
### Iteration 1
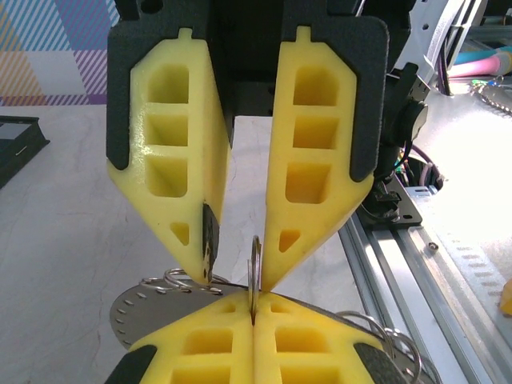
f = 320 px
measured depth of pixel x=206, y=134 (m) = 0.083

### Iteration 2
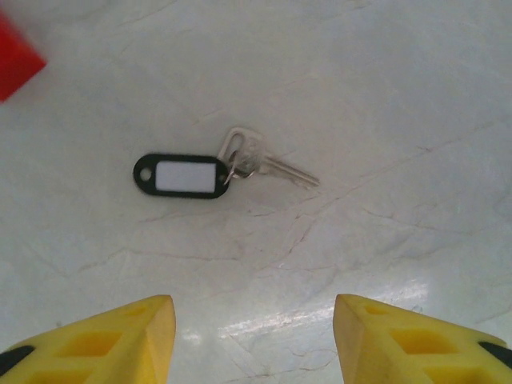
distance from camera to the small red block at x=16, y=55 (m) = 0.139
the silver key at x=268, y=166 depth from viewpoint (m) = 0.161
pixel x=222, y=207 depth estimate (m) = 0.163
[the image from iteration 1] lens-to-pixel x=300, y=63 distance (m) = 0.077
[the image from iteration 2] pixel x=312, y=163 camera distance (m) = 0.162

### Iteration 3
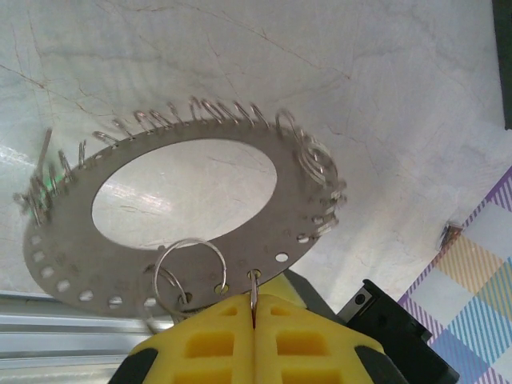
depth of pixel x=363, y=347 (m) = 0.062
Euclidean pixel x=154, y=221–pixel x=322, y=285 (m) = 0.286

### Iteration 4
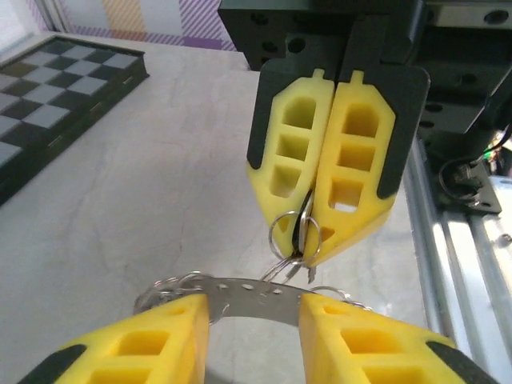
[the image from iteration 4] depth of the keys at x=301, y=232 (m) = 0.106
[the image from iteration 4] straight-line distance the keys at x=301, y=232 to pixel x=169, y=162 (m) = 0.324
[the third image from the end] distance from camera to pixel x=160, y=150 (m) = 0.159
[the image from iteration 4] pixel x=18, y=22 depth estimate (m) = 0.636
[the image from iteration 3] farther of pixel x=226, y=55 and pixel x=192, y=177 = pixel x=192, y=177
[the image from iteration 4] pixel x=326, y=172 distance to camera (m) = 0.102
